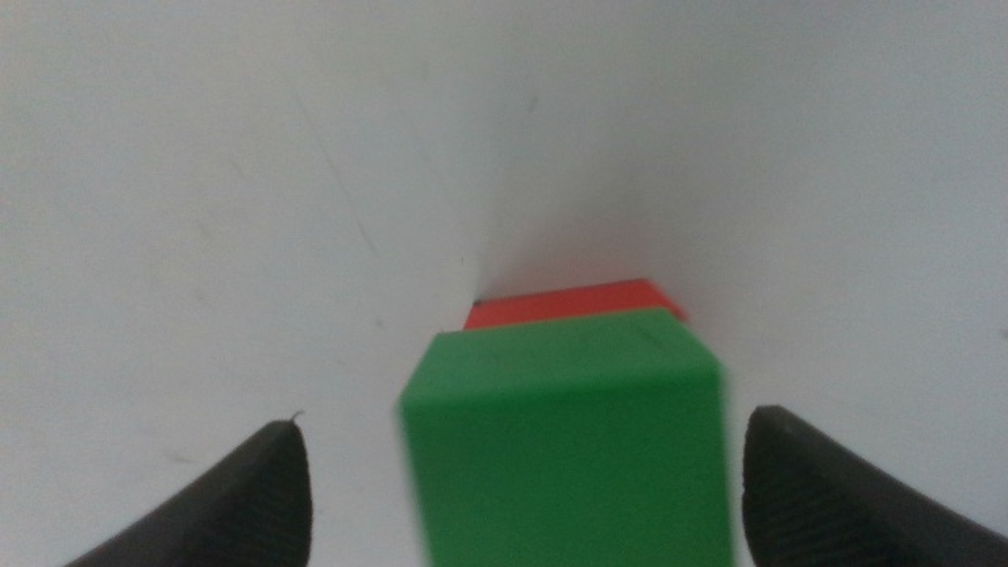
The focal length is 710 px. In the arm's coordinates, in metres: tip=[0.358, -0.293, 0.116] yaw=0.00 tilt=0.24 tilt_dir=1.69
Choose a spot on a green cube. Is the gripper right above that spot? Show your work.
Green cube: pixel (561, 410)
Going straight down, the gripper lands at: (534, 458)
Error right in the image ~ 0.005 m
Error up in the image ~ 0.008 m
Image right, in the arm's axes = (cos(yaw), sin(yaw)) = (cos(0.00), sin(0.00)) = (1.000, 0.000)
Image up, in the arm's axes = (-sin(yaw), cos(yaw)) = (0.000, 1.000)
Move = error right * image right + error up * image up = 0.005 * (1.000, 0.000) + 0.008 * (0.000, 1.000) = (0.005, 0.008) m
Target = tip + move = (0.358, -0.293) + (0.005, 0.008) = (0.363, -0.285) m
Distance to move = sqrt(0.005**2 + 0.008**2) = 0.009 m
Lined up (within 0.02 m)? 0.009 < 0.02, so yes
